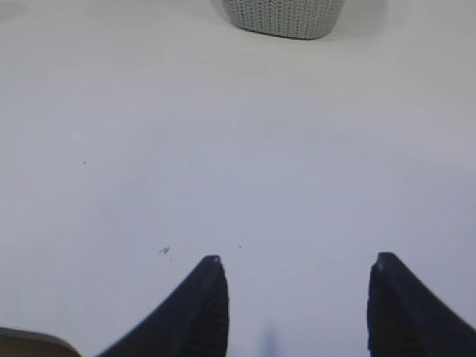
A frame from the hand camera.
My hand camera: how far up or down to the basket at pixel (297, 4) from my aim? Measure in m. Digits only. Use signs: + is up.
0.023
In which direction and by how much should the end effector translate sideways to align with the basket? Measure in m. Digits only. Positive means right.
0.010
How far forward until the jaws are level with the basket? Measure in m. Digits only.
0.420
